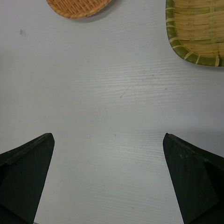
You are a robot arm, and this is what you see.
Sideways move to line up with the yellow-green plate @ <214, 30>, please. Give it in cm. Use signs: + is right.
13.8
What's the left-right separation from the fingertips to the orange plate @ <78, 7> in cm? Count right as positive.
-5.1
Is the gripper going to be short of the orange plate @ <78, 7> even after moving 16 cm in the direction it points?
yep
